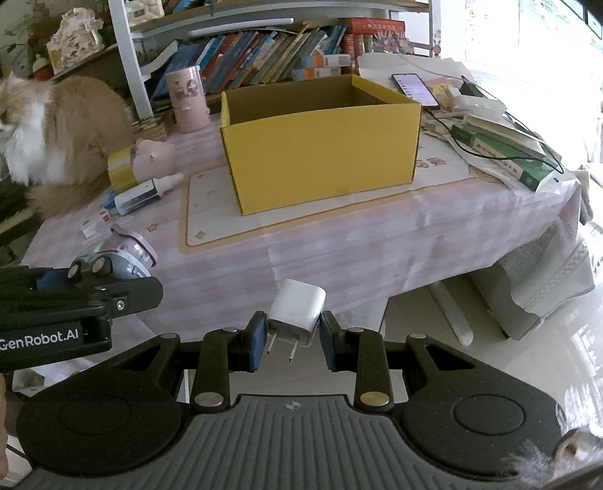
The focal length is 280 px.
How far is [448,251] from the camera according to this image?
1.306 ft

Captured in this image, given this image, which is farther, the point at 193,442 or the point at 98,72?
the point at 98,72

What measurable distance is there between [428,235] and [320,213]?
15.9 centimetres

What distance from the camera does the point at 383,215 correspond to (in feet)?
1.08

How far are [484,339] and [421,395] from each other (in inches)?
45.98

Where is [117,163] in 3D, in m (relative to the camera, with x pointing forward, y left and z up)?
(0.377, 0.279, 0.141)

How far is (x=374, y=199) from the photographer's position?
1.143 feet

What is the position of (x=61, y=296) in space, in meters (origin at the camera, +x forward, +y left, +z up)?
(0.086, 0.093, -0.019)

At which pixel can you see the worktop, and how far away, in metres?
[339,256], 0.344 metres

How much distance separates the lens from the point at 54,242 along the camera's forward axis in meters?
0.37

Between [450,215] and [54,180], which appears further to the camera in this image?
[54,180]

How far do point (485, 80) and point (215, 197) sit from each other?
1333mm

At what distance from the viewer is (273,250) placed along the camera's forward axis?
31.5cm

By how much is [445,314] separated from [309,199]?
94.4 centimetres

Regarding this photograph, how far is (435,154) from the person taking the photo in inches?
16.96

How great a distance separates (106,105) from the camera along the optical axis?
44.2 cm

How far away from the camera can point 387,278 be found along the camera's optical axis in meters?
0.41

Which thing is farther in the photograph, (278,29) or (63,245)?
(278,29)

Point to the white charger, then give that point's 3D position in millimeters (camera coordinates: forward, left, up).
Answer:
(298, 311), at (138, -4, -30)
